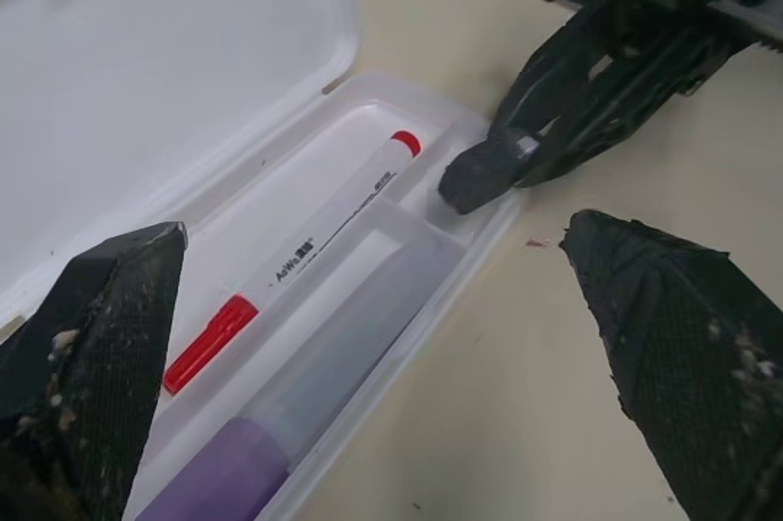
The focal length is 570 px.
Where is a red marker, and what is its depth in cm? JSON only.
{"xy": [281, 271], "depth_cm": 19.7}
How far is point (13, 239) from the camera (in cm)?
17.1
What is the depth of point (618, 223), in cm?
8.7
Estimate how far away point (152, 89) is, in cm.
19.4
